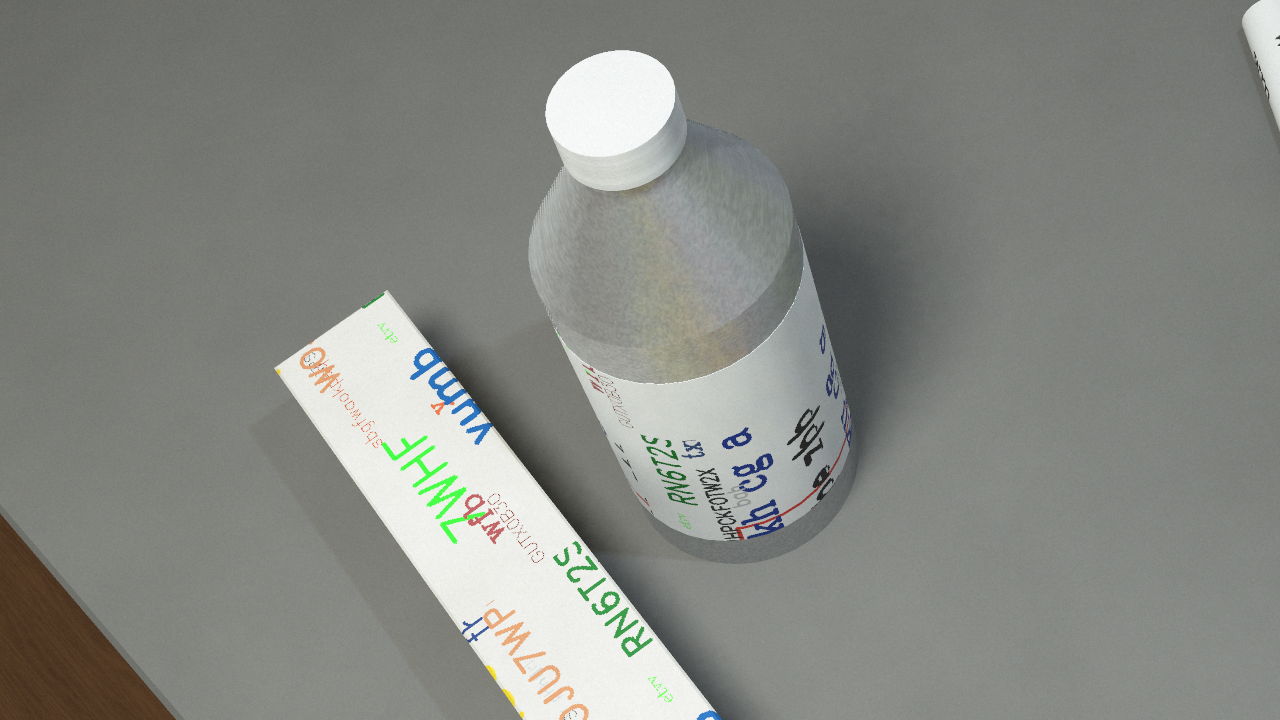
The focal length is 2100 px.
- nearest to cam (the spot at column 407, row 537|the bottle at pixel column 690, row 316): bottle at pixel column 690, row 316
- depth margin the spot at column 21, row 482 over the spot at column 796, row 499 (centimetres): 9
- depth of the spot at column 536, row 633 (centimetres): 55
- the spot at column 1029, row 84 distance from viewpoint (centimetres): 66
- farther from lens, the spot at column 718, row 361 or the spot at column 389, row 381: spot at column 389, row 381
